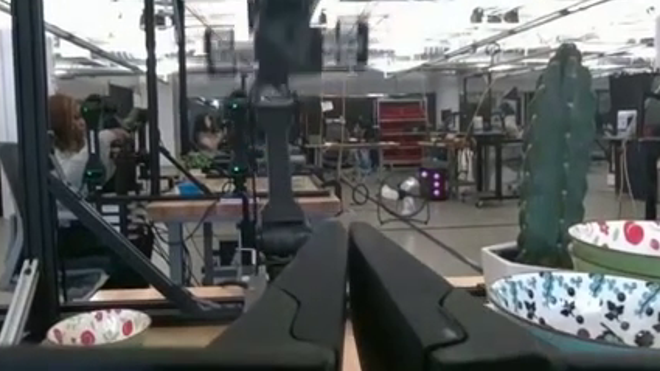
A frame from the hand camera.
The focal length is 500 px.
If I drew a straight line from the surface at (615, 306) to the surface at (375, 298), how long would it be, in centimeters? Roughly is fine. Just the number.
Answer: 33
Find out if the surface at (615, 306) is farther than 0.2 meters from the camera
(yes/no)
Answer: yes
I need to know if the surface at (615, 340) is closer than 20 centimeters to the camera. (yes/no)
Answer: no
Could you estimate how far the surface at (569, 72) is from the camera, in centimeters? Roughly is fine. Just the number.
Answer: 56
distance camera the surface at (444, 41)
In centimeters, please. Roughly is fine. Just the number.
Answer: 519
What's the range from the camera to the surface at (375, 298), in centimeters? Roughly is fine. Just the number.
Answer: 8
